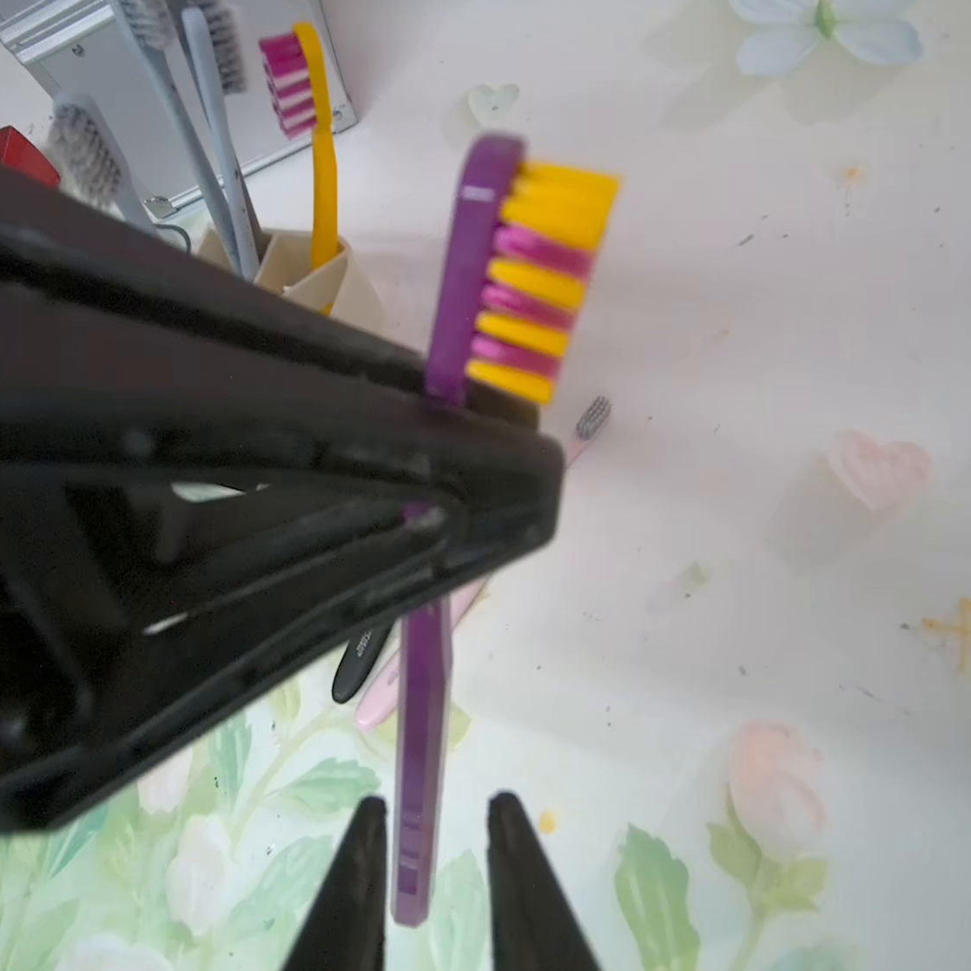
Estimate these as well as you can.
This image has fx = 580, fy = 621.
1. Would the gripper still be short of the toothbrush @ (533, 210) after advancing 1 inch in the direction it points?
No.
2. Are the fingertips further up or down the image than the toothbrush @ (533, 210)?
Down.
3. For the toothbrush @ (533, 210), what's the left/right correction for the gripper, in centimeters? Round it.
right: 1
